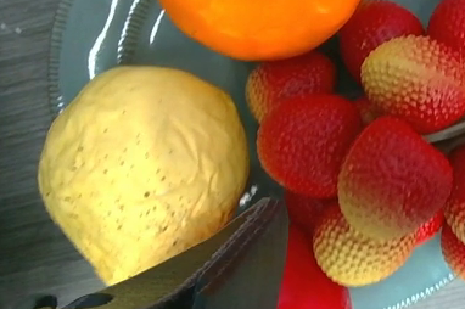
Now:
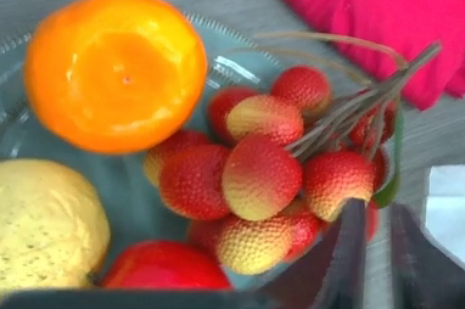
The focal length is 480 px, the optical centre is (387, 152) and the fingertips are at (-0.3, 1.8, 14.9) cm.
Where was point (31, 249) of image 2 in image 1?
[147, 198]
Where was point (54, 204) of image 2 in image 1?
[175, 139]
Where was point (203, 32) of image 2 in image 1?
out of view
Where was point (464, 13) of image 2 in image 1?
out of view
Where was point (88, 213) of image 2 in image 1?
[218, 147]
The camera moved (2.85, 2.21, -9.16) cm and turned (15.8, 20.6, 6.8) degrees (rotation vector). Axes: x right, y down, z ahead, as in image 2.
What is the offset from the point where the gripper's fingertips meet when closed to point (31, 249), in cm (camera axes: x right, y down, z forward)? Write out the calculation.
Match in image 1: (147, 198)
Lens distortion: small
Without the rotation = (147, 198) rotated by (-15.8, -20.6, -6.8) degrees = (-152, 436)
Shift in y = 436 − 249 = 187 px
Pixels from centre = 436 − 152 = 284 px
Depth = (focal length × move down − pixels from centre × move ahead) ÷ shift = (480 × 2.21 − 284 × (-9.16)) ÷ 187 = (1060.8 − (-2601.44)) ÷ 187 = 3662.24 ÷ 187 = 19.6 cm
Right of the camera ≈ -14.8 cm
Down from the camera ≈ 4.1 cm
Offset = (right, down, depth) − fingertips = (-14.8, 4.1, 19.6) − (-0.3, 1.8, 14.9) = (-14.5, 2.3, 4.7) cm
Is that point where the fingertips would close? no
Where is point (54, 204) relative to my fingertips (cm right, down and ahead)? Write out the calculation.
Match in image 1: (175, 139)
Lens distortion: small
Without the rotation = (175, 139) rotated by (-15.8, -20.6, -6.8) degrees = (-93, 339)
Shift in x = -93 − 54 = -147 px
Pixels from centre = -93 − 387 = -480 px
Depth = (focal length × move right − pixels from centre × move ahead) ÷ shift = (480 × 2.85 − (-480) × (-9.16)) ÷ (-147) = (1368 − 4396.8) ÷ (-147) = -3028.8 ÷ (-147) = 20.6 cm
Right of the camera ≈ -14.5 cm
Down from the camera ≈ 2.3 cm
Offset = (right, down, depth) − fingertips = (-14.5, 2.3, 20.6) − (-0.3, 1.8, 14.9) = (-14.2, 0.5, 5.7) cm
Is that point where the fingertips would close? no
